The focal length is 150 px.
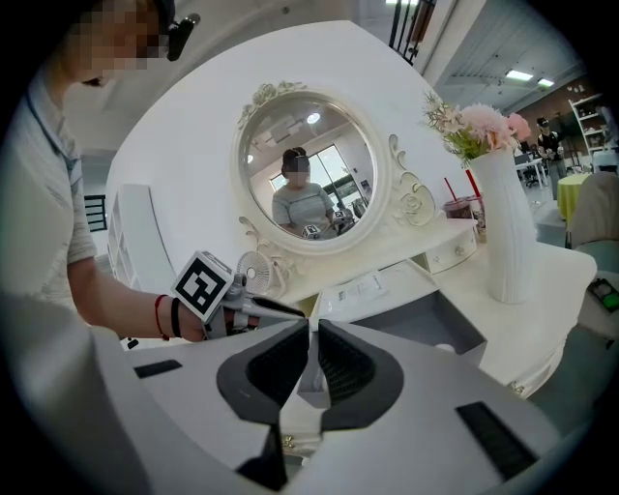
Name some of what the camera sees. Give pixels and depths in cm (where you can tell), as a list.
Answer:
- oval mirror (304,173)
- box (426,324): 20.3 cm

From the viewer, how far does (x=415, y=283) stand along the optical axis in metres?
0.234

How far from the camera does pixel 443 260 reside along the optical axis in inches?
12.06

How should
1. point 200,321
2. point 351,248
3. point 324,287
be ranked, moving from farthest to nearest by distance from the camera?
point 351,248
point 324,287
point 200,321

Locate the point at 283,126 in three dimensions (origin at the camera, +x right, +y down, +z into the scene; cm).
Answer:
(-10.9, -47.5, 46.6)

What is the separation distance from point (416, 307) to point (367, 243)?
10.67 inches

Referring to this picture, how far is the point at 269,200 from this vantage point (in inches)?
20.71

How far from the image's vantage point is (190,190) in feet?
1.936

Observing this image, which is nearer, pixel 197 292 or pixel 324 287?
pixel 197 292

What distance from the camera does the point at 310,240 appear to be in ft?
1.639

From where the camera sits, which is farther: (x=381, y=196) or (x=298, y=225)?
(x=298, y=225)

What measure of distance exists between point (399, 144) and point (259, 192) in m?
0.523

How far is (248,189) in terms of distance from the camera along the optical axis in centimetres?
51.3

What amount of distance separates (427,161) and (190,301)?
680 mm

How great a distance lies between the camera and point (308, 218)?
50.9cm

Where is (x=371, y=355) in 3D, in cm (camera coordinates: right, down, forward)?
(2.6, 4.7, 5.3)

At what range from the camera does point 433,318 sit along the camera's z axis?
7.94 inches

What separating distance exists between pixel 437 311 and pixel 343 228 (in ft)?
1.135
